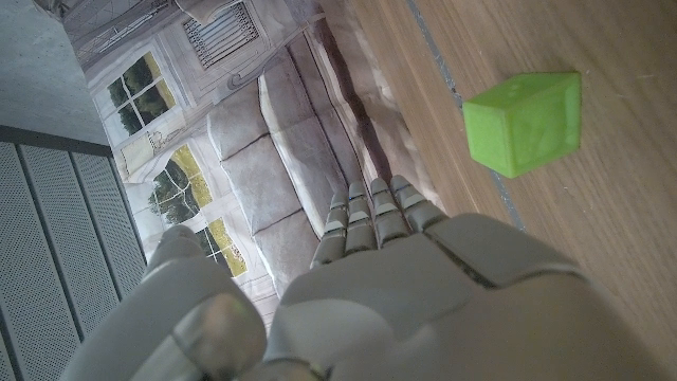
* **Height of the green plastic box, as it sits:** 5.5cm
